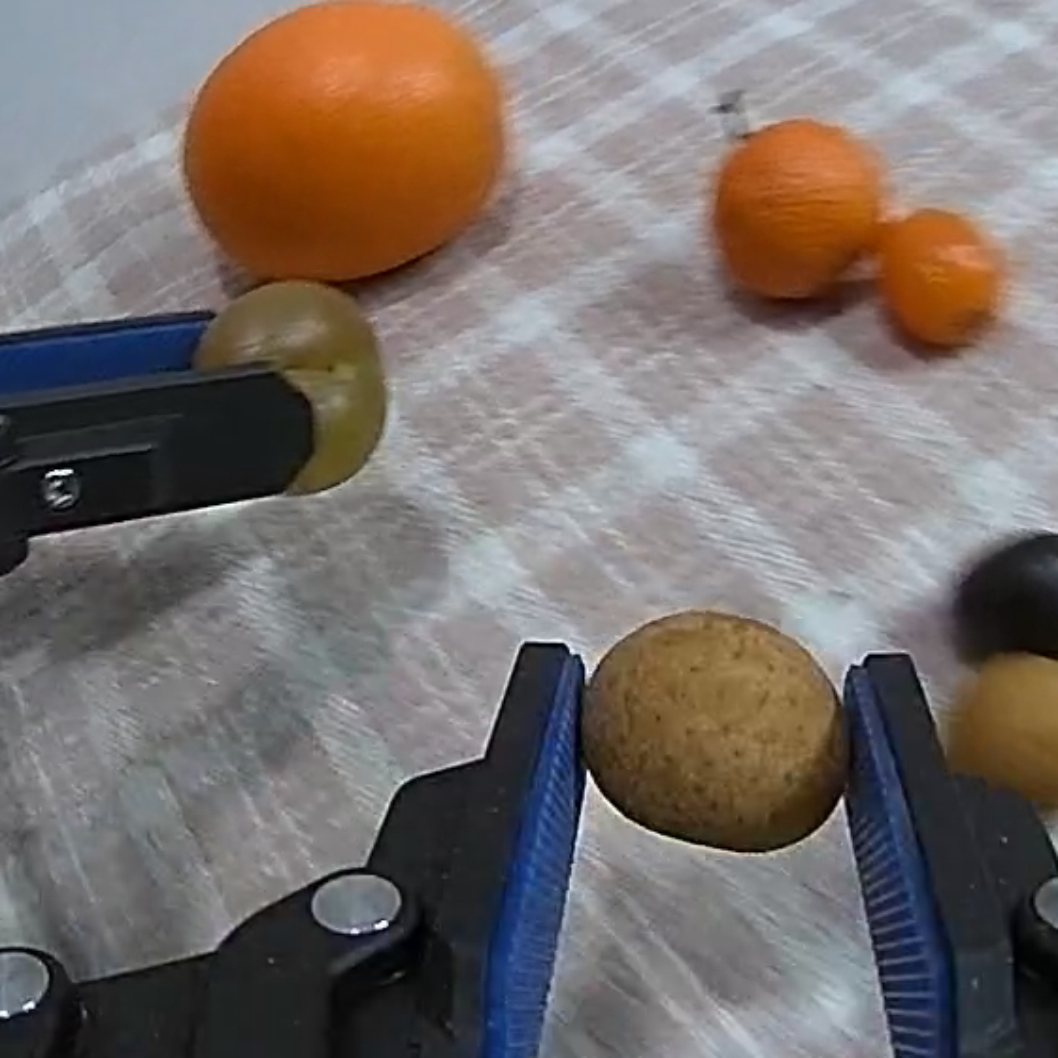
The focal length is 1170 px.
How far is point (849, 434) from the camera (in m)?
0.22
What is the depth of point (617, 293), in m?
0.25
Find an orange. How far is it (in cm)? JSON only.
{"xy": [338, 149], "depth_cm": 22.9}
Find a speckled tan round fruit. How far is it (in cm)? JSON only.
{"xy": [715, 736], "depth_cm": 10.7}
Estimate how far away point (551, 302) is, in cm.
25.0
